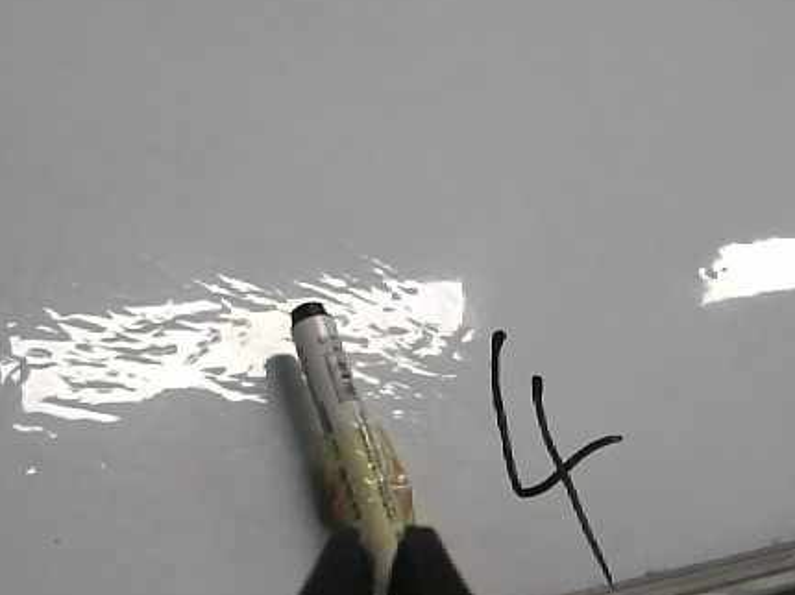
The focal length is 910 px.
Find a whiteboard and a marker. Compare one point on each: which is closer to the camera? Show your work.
Whiteboard: pixel (672, 157), depth ≈ 45.9 cm
Marker: pixel (368, 486), depth ≈ 29.9 cm
Compare the depths: 29.9 < 45.9
Answer: marker
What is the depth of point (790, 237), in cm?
46.5
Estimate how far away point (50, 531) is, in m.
0.281
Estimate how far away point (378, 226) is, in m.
0.375
